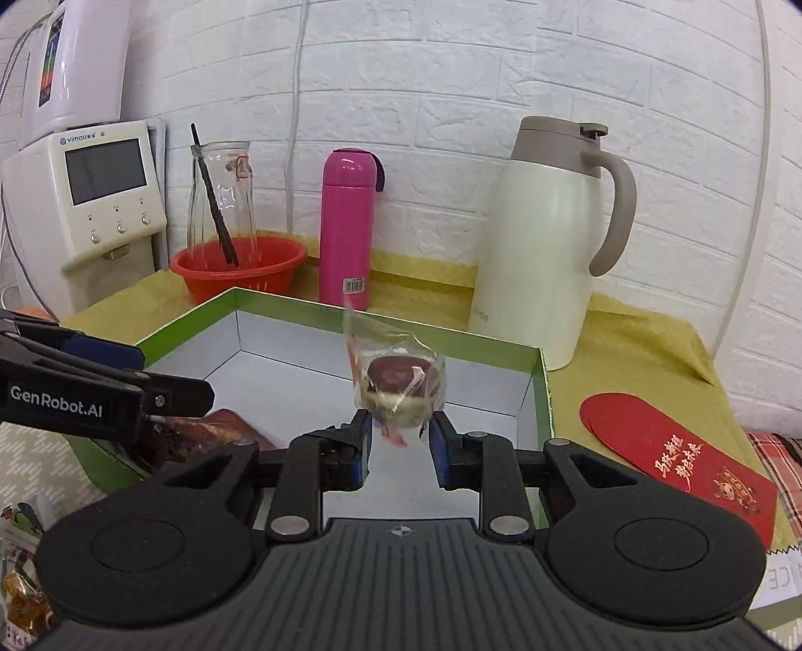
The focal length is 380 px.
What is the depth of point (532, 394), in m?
0.264
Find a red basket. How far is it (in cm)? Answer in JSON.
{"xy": [271, 272], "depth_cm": 41.0}
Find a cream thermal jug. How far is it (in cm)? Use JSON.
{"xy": [541, 258], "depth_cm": 33.8}
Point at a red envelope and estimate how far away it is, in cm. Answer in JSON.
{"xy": [636, 430], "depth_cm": 28.7}
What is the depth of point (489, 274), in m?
0.387
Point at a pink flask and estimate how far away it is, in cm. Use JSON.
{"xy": [352, 173], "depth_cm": 39.6}
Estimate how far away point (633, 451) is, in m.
0.263
